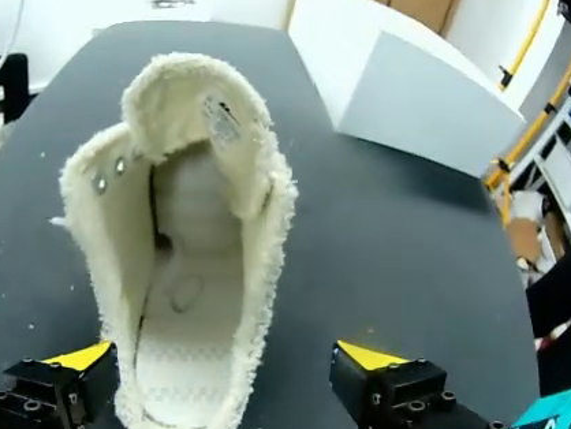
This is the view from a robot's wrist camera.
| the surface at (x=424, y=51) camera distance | 24 centimetres |
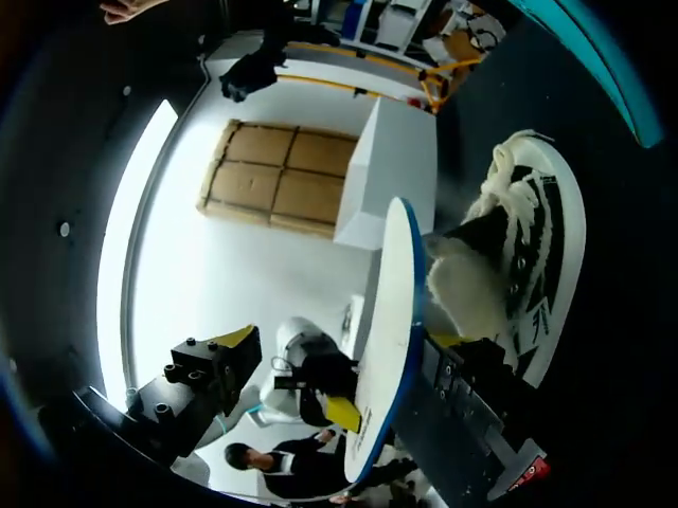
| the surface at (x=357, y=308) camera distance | 133 centimetres |
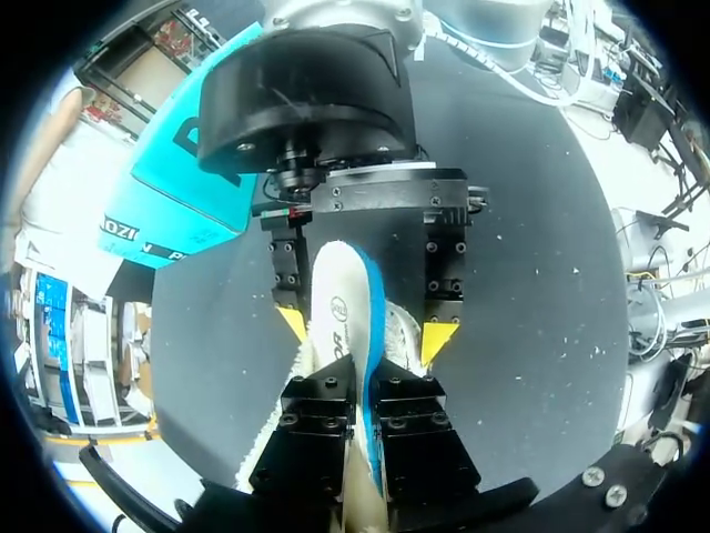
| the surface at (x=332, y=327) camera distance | 13 centimetres |
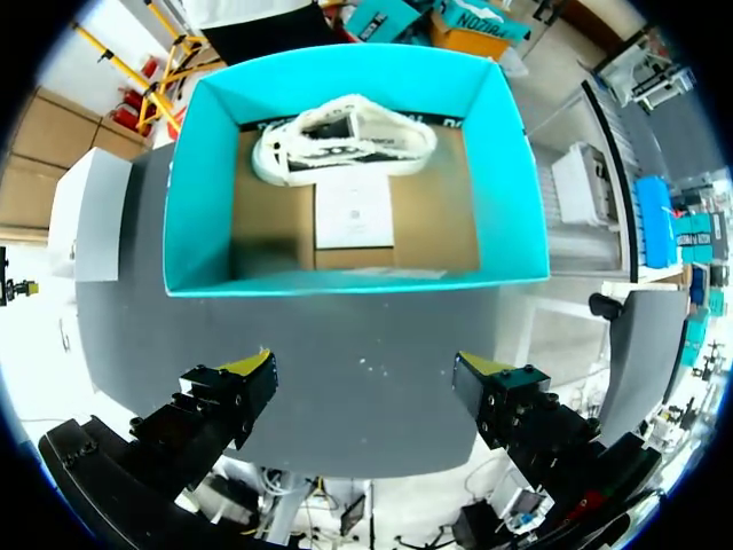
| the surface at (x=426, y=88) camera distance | 26 centimetres |
